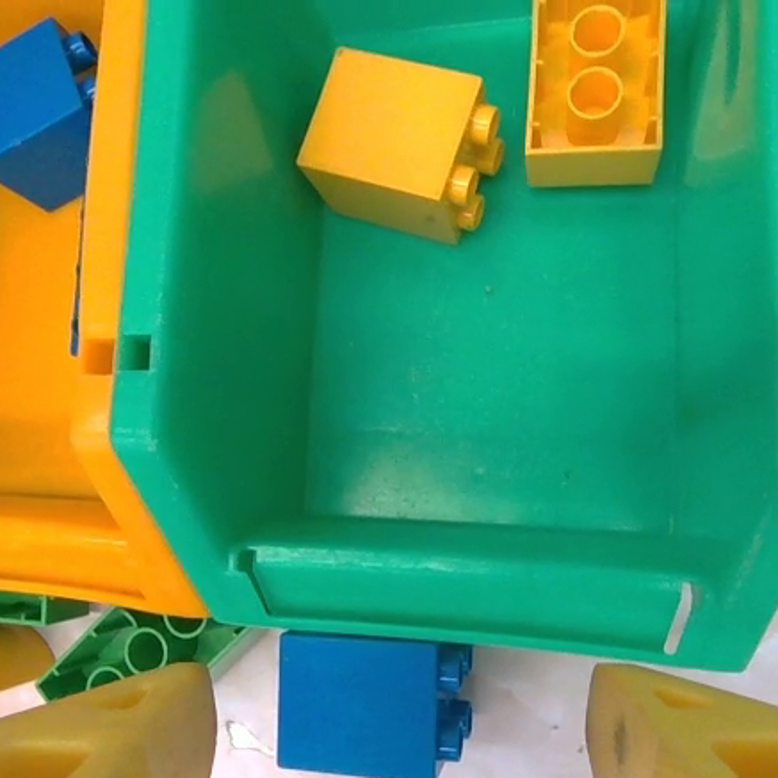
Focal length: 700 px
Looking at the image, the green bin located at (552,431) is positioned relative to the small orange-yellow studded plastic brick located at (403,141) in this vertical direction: down.
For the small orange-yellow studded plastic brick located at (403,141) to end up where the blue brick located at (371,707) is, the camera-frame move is 0.7 centimeters to the left, 13.4 centimeters down and 0.7 centimeters back.
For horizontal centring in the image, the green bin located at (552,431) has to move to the left.
